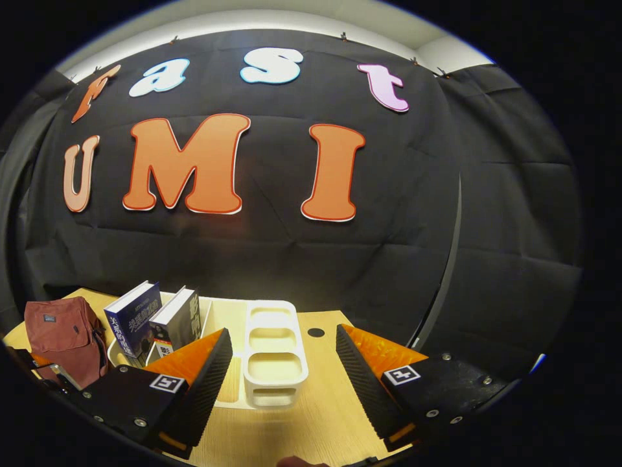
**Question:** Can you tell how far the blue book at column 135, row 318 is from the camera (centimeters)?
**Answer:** 22.6 centimeters.

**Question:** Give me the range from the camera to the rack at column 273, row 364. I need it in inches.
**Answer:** 10.4 inches.

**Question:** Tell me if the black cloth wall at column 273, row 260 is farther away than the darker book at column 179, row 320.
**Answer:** Yes.

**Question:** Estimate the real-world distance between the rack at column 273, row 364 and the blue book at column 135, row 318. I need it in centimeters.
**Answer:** 24.5 centimeters.

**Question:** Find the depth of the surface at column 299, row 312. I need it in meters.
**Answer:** 0.708 meters.

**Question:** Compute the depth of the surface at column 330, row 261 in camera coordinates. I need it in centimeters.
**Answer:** 64.6 centimeters.

